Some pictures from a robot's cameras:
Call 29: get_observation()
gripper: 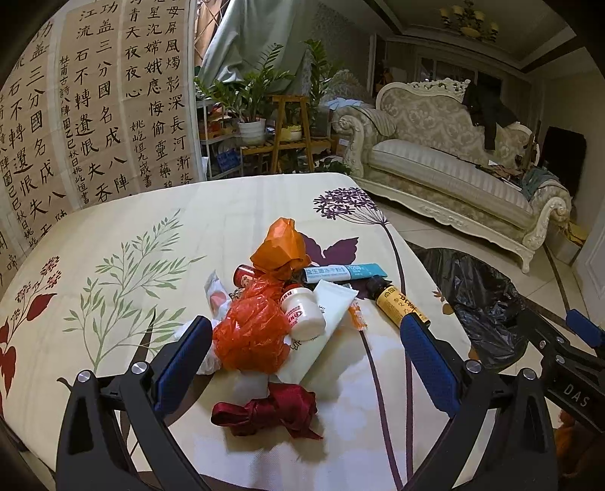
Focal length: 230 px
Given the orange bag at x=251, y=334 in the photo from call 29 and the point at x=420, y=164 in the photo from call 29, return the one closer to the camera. I'd say the orange bag at x=251, y=334 in the photo from call 29.
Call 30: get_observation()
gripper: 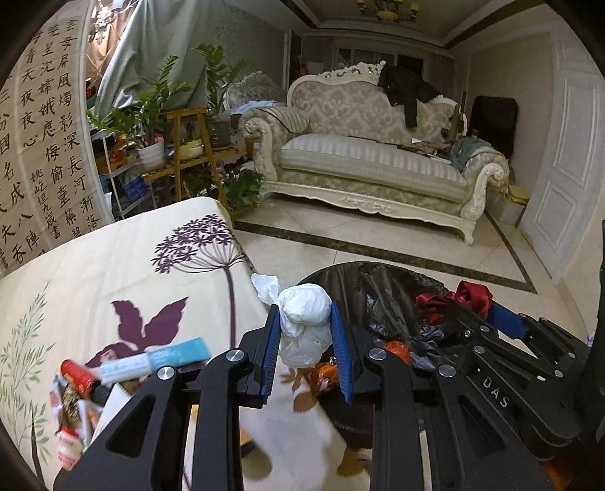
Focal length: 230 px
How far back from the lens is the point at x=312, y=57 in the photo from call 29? Roughly 0.935 m from the viewpoint.
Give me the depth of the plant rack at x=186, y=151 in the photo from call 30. I'd say 0.988 m.
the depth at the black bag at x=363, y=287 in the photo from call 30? About 0.359 m from the camera.
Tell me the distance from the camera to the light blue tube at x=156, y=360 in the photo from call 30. Approximately 0.132 m.
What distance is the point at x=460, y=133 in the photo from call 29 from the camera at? The point at x=460, y=133 in the photo from call 29 sits about 1.443 m away.
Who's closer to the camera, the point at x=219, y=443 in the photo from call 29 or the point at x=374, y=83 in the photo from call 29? The point at x=219, y=443 in the photo from call 29 is closest.
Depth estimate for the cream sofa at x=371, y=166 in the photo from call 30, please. Roughly 1.298 m from the viewpoint.
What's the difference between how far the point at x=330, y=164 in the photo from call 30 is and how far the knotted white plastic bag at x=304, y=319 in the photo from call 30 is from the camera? Roughly 1.247 m.
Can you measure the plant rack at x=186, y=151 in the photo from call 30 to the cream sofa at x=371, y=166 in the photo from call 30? Around 1.055 m, point to point.
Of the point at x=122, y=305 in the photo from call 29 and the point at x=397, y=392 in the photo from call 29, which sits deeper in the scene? The point at x=122, y=305 in the photo from call 29 sits farther back.
